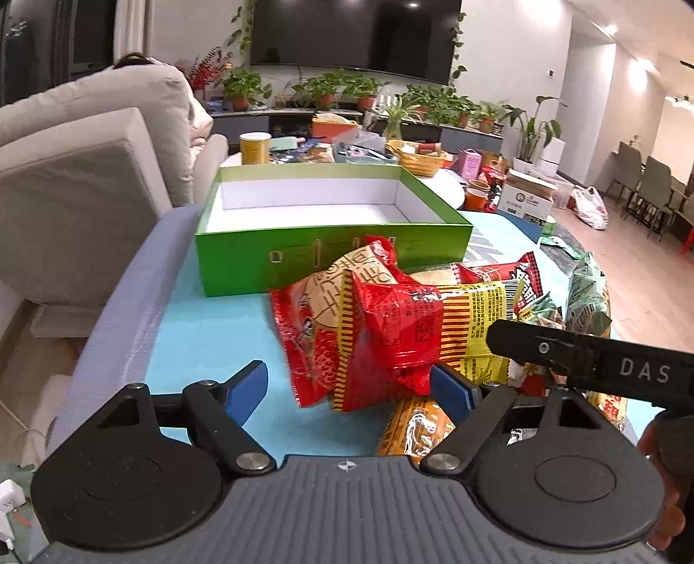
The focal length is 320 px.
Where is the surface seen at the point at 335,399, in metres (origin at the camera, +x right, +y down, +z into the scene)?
(-0.007, 0.072, 0.208)

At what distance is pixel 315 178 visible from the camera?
1.491 ft

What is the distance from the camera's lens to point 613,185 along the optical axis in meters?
3.059

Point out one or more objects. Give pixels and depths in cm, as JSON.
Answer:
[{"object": "blue bench", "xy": [195, 339], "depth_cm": 25.1}, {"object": "crinkly red snack bag", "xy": [382, 326], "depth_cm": 17.4}]

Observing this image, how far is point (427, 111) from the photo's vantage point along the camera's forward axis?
7.429 feet

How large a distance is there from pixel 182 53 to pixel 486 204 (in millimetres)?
2263

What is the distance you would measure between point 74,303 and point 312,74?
7.234 feet

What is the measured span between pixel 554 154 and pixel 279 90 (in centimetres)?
259.9

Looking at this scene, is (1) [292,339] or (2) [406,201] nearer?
(1) [292,339]

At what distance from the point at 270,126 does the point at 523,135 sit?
2259mm

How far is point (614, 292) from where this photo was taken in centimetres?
140.3

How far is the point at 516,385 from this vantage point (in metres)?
0.222

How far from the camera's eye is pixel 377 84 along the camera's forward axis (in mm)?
2071

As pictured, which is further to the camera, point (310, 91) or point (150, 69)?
point (310, 91)

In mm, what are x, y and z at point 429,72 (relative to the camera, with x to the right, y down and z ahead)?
(671, -1767, 2140)

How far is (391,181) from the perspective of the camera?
0.483m

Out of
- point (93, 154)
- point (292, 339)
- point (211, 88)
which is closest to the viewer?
point (292, 339)

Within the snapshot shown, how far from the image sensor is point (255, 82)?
6.000 ft
